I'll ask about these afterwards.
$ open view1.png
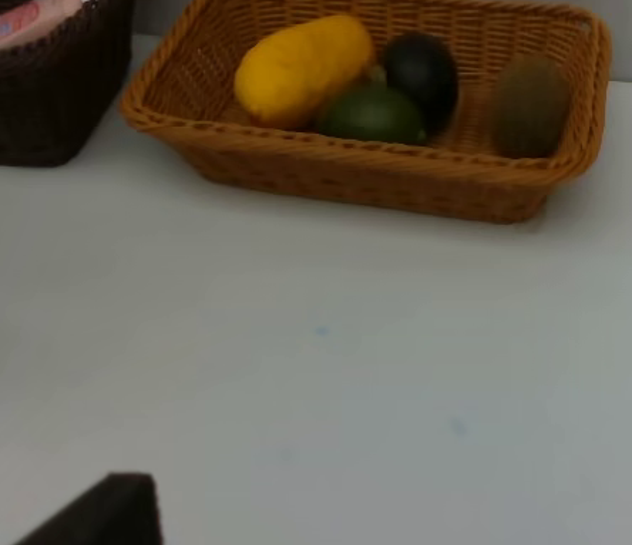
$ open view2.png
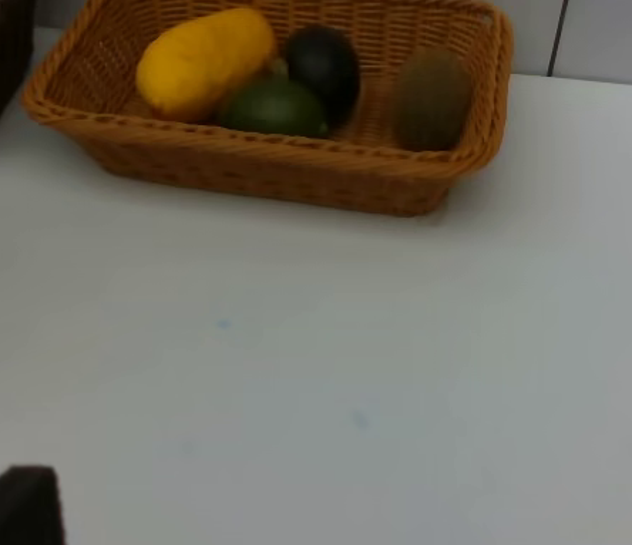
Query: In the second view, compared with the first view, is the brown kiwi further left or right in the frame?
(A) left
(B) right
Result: A
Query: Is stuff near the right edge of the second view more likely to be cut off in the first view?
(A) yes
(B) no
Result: A
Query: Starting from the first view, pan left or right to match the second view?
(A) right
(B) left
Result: A
